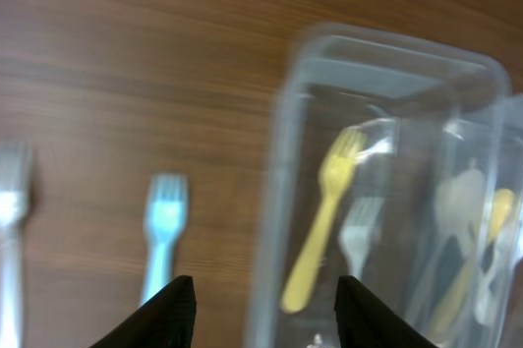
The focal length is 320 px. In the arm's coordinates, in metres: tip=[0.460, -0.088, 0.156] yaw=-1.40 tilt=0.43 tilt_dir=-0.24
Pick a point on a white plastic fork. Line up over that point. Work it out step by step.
White plastic fork: at (357, 239)
Where the gripper would land: (230, 205)
Gap right in the picture ≈ 0.111 m
Gap up in the picture ≈ -0.032 m
Picture right, in the arm's axes = (cos(yaw), sin(yaw)) = (cos(-1.40), sin(-1.40)) = (0.170, -0.985)
Picture up, in the arm's axes = (-sin(yaw), cos(yaw)) = (0.985, 0.170)
Move = gap right × picture right + gap up × picture up = 0.111 × (0.170, -0.985) + (-0.032) × (0.985, 0.170) = (-0.013, -0.115) m
Target = tip + move = (0.460, -0.088) + (-0.013, -0.115) = (0.447, -0.203) m
Distance to move = √((-0.013)² + (-0.115)²) = 0.116 m
Already lined up (within 0.02 m)? 0.116 ≥ 0.02, so no
